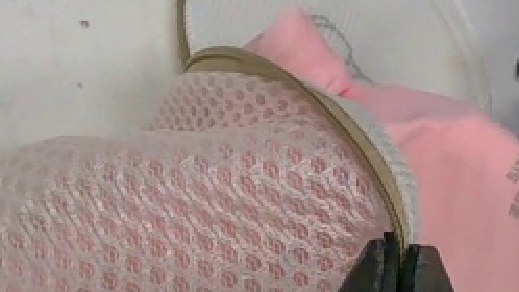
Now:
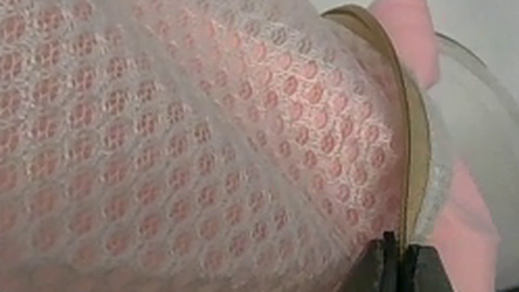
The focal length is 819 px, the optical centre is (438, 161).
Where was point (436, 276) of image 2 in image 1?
on the gripper
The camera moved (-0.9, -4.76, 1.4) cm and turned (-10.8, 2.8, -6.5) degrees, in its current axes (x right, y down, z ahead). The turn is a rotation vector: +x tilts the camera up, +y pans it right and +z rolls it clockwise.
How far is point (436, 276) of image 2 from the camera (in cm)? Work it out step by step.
Same point in image 1: it moves with the camera, so can't triangulate
Depth by eye ≈ 12.4 cm
